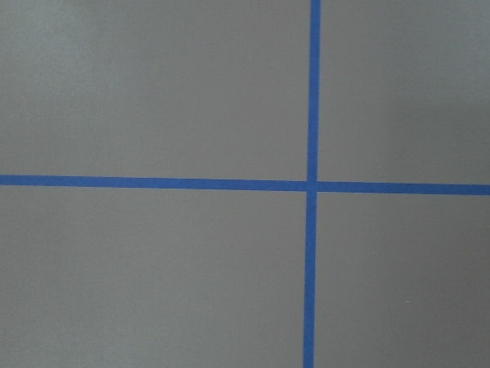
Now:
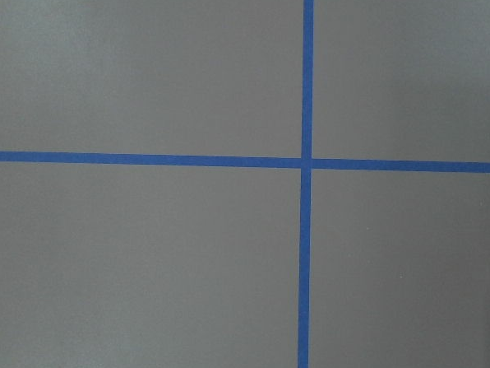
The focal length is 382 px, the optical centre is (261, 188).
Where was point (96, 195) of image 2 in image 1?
[101, 218]
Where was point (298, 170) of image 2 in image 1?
[304, 193]
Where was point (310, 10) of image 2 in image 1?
[315, 31]
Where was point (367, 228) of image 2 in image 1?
[374, 251]
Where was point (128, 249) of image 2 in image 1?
[133, 272]
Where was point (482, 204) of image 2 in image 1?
[489, 227]
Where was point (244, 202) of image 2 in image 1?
[249, 226]
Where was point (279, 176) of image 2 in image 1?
[285, 199]
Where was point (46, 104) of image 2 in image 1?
[51, 126]
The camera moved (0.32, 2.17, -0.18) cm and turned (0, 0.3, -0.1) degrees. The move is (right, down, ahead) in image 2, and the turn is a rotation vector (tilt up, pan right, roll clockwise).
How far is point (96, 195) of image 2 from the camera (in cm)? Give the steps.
Match in image 1: (101, 218)
Lens distortion: small
Corrected for the turn = (101, 218) rotated by (0, -0.3, 0.1) degrees = (99, 218)
Parallax in y = 218 - 195 = 23 px
Pixels from centre = 218 - 188 = 30 px
Depth = (focal length * move down - pixels from centre * move ahead) / parallax = (382 * 2.17 - 30 * (-0.18)) / 23 = (828.94 - (-5.4)) / 23 = 834.34 / 23 = 36.3 cm
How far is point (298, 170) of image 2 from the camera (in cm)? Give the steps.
Match in image 1: (304, 193)
Lens distortion: small
Corrected for the turn = (304, 193) rotated by (0, -0.3, 0.1) degrees = (302, 193)
Parallax in y = 193 - 170 = 23 px
Pixels from centre = 193 - 188 = 5 px
Depth = (focal length * move down - pixels from centre * move ahead) / parallax = (382 * 2.17 - 5 * (-0.18)) / 23 = (828.94 - (-0.9)) / 23 = 829.84 / 23 = 36.1 cm
